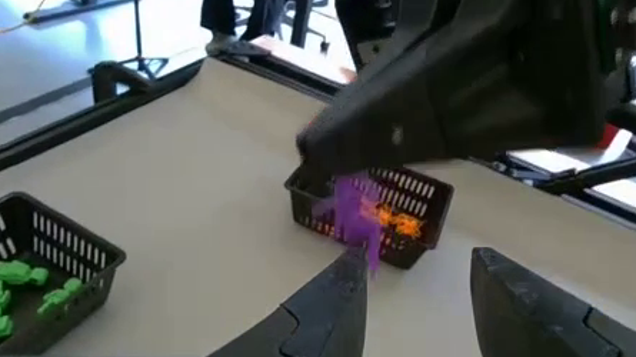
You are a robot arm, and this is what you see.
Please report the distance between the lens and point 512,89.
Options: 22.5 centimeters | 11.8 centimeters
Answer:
11.8 centimeters
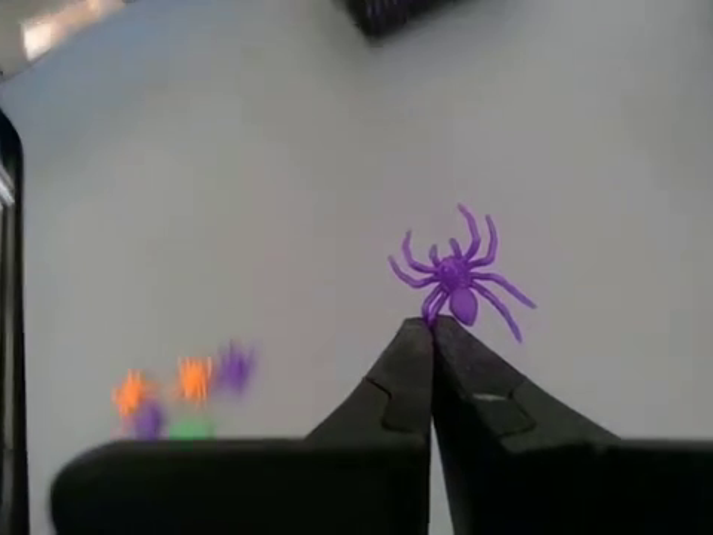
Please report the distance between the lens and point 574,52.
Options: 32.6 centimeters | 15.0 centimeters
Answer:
32.6 centimeters
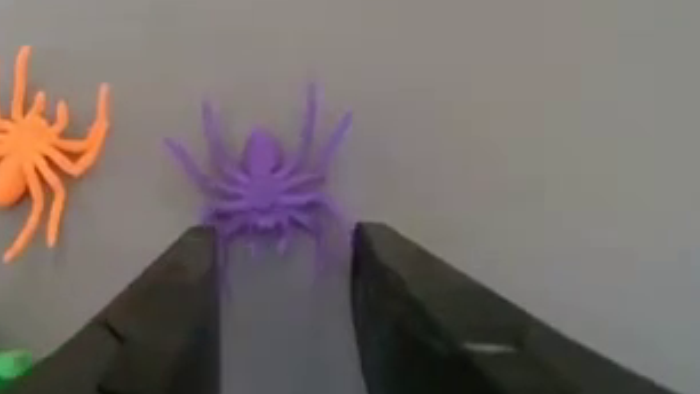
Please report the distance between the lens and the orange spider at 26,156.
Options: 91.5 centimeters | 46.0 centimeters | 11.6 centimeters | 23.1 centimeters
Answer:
11.6 centimeters
